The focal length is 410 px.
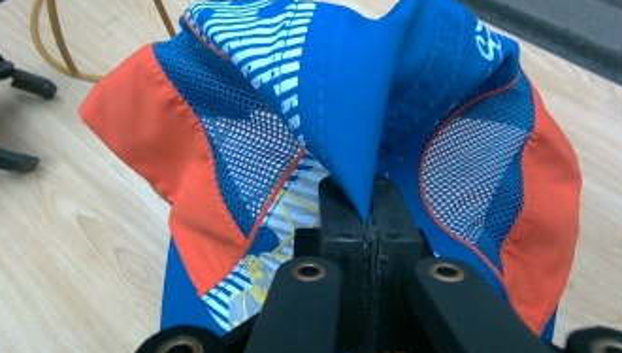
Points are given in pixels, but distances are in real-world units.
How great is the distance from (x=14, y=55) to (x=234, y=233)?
0.524 meters

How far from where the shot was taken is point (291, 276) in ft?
0.227

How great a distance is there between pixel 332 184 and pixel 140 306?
11.62 inches

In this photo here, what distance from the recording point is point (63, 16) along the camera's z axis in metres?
0.535

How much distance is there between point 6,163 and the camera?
0.390 meters

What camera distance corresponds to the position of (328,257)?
0.267 ft

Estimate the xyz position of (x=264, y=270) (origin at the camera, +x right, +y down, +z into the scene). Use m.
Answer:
(-0.014, 0.029, 0.127)

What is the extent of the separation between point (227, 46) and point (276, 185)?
0.140 ft

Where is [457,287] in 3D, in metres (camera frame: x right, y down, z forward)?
(0.024, 0.018, 0.066)

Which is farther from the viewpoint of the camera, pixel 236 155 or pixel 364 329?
pixel 236 155

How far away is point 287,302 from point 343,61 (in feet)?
0.213

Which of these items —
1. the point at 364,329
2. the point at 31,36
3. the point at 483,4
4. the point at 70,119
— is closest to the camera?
the point at 364,329

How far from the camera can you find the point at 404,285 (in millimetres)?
79

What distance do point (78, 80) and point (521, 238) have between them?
1.628 ft

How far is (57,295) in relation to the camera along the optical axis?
13.92 inches

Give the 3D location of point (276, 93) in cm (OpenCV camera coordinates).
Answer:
(-0.8, -2.0, 10.0)

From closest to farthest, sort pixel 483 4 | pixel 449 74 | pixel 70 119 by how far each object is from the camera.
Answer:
1. pixel 449 74
2. pixel 70 119
3. pixel 483 4

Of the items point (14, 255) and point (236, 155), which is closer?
point (236, 155)

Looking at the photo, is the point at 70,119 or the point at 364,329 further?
the point at 70,119

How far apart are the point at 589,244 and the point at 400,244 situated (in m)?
0.360

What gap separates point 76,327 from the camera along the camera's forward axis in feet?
1.112

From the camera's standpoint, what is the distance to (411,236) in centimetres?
8.0

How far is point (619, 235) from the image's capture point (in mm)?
357
